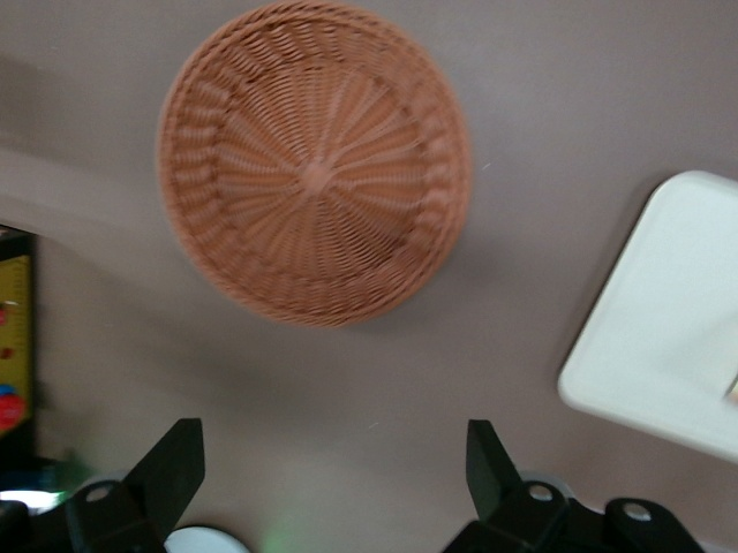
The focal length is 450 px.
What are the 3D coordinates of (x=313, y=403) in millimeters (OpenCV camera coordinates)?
(-73, 149, 549)

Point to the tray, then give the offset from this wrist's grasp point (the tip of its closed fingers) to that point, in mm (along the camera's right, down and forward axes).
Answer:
(669, 324), offset (323, -9, 302)

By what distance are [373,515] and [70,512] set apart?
1.835ft

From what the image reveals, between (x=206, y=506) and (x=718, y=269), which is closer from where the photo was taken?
(x=718, y=269)

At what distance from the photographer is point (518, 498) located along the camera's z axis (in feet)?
0.336

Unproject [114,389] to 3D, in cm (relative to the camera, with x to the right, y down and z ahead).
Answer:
(-33.3, 13.9, 57.6)

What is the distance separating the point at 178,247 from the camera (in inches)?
19.93

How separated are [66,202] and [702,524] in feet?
2.747

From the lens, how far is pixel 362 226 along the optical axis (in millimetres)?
460

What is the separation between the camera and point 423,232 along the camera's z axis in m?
0.438

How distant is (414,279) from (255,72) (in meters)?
0.249

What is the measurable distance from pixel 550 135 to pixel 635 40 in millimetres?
103

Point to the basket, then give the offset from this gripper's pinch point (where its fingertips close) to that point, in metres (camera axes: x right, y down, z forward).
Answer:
(314, 161), offset (-0.046, -0.173, 0.284)

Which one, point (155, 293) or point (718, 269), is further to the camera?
point (155, 293)

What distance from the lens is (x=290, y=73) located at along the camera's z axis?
425 mm

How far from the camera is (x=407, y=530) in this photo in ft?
1.939

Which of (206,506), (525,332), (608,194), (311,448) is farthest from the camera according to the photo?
(206,506)

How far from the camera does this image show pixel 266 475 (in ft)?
1.934

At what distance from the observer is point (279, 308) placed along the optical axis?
1.503 feet
